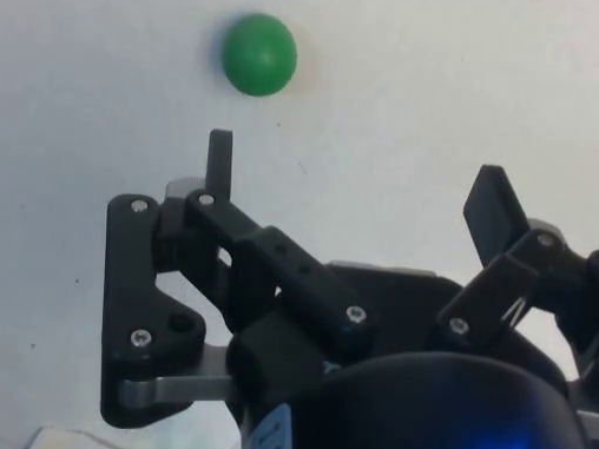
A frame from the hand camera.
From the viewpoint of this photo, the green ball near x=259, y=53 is 380 mm away.
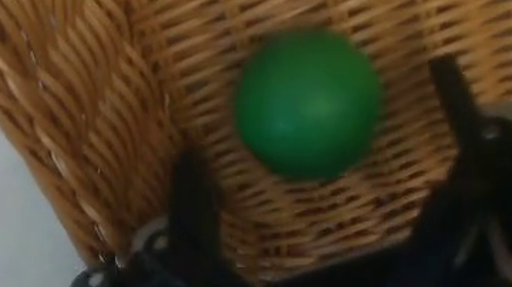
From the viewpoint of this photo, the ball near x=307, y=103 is 231 mm away.
